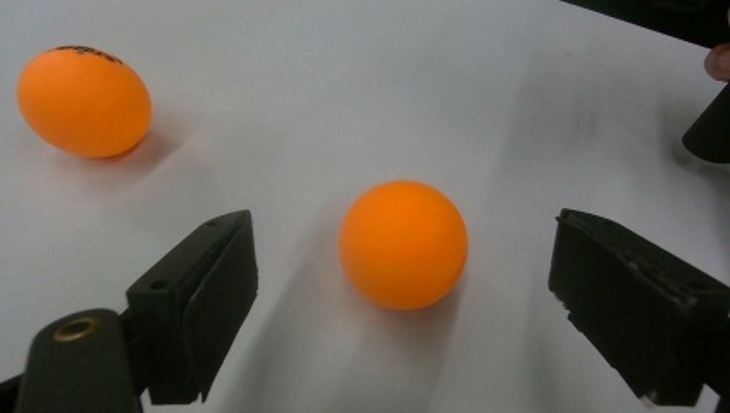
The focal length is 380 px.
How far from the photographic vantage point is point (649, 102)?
0.231m

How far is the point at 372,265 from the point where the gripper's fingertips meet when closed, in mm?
15

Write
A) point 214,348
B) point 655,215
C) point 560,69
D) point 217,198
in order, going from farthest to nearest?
point 560,69
point 655,215
point 217,198
point 214,348

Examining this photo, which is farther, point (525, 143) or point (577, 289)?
point (525, 143)

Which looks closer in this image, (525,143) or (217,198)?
(217,198)

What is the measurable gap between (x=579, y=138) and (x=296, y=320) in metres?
0.174

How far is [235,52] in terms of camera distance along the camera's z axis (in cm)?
20.7

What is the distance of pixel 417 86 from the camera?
209 millimetres

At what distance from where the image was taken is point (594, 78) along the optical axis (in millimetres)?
240

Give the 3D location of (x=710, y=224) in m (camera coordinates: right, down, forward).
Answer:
(0.161, 0.008, 0.173)

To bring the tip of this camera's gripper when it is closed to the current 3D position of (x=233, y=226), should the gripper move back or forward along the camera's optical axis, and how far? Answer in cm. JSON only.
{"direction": "back", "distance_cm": 2.8}

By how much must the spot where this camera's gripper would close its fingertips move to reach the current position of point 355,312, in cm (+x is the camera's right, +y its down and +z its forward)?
(-1.3, 2.8, 1.2)

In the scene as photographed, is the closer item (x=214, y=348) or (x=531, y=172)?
(x=214, y=348)

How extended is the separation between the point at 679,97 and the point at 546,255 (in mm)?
183

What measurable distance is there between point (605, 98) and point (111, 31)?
28.9 centimetres

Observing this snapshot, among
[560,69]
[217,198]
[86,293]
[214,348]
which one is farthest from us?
[560,69]

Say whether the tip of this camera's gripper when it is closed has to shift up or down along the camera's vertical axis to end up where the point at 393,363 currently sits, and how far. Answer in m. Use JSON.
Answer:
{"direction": "down", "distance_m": 0.042}

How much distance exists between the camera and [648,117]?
22.0 cm

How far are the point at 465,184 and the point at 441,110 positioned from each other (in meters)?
0.052

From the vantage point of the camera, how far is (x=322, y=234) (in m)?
0.142

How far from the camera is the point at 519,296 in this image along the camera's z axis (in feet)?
0.450

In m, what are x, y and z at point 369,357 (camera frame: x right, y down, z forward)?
(0.001, 0.047, 0.117)

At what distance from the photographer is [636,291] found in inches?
2.69

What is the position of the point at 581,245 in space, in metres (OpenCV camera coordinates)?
(0.048, 0.009, 0.083)

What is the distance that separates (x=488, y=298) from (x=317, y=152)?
0.094m

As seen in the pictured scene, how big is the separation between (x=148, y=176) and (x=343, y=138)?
8.4 cm

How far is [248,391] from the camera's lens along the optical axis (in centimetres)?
10.7
